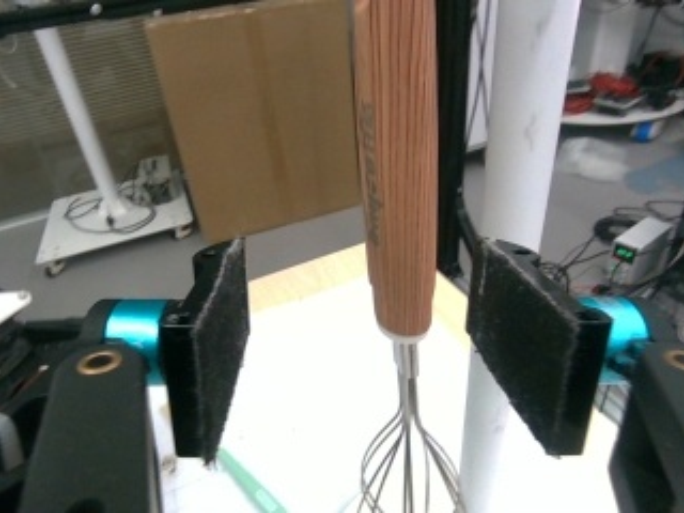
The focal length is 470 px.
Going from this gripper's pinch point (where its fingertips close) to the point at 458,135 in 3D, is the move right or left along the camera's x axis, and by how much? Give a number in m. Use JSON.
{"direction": "right", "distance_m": 0.333}

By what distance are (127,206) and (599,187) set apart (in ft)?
7.076

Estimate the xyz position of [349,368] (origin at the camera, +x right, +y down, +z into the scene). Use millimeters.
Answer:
(8, 127, 528)

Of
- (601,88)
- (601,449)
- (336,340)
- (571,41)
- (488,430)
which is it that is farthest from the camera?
(601,88)

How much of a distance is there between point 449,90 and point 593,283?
2.689ft

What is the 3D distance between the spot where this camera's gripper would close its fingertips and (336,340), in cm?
46.3

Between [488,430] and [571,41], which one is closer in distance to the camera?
[571,41]

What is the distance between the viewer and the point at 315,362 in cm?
54.0

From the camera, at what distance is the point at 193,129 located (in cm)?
173.3

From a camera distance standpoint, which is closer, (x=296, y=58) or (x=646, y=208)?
(x=296, y=58)

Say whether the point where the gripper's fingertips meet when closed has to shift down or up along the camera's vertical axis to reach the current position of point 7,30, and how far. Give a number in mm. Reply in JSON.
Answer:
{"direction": "up", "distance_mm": 446}

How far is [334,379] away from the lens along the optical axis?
51.5 centimetres

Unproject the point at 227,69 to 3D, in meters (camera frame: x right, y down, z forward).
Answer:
(-0.419, -0.683, 1.669)

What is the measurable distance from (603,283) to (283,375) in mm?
1394

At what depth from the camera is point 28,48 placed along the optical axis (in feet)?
6.479

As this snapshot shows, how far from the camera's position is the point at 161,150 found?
2.360 metres

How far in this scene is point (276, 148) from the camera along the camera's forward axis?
1893 millimetres

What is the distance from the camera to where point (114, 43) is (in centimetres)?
204.6

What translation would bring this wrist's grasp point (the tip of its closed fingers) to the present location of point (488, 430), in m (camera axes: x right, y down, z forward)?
(0.062, 0.069, 0.093)

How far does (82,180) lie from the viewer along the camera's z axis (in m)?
2.329

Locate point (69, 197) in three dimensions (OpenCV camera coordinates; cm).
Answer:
(-141.4, -30.5, 231.5)

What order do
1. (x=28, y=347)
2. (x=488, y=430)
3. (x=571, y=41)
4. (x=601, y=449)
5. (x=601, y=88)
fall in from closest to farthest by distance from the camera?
(x=571, y=41) → (x=488, y=430) → (x=28, y=347) → (x=601, y=449) → (x=601, y=88)

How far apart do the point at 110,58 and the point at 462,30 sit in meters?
1.661

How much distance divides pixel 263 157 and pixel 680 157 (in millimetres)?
1950

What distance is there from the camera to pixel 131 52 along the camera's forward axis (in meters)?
2.092

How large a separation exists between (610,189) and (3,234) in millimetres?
2899

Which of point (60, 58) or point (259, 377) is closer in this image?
point (259, 377)
